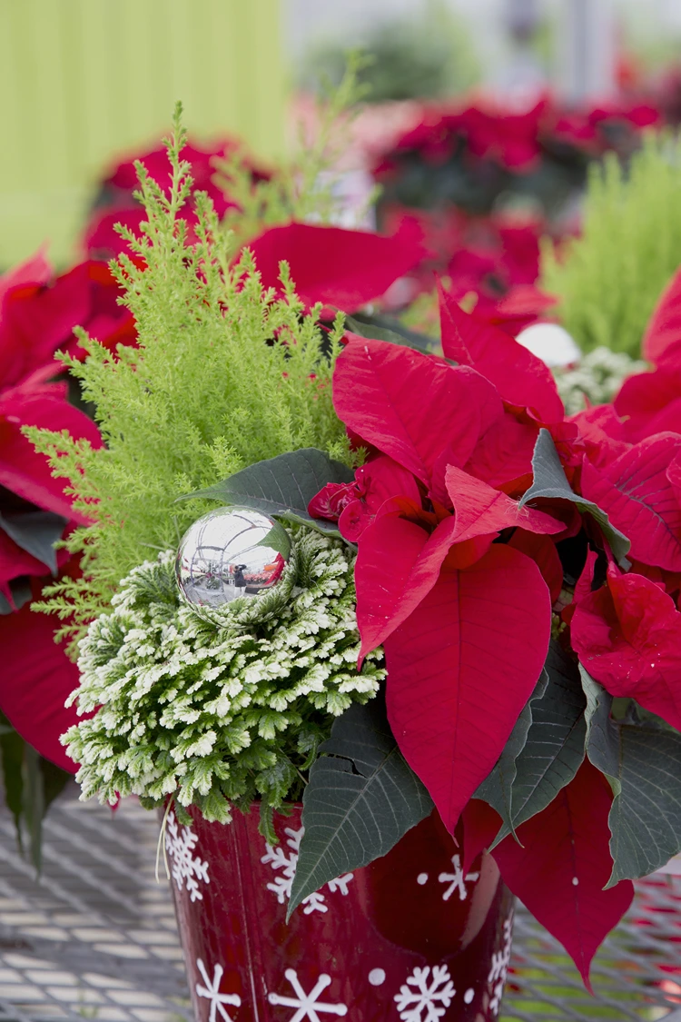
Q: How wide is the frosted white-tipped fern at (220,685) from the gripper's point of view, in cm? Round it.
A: 15 cm
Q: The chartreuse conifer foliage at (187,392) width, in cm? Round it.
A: 16 cm
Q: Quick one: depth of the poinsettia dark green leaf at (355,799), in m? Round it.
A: 0.71 m
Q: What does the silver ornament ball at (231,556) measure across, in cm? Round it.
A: 6 cm
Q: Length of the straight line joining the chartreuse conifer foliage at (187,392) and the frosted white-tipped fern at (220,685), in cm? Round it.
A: 17 cm
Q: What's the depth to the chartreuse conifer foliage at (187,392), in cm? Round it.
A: 81 cm
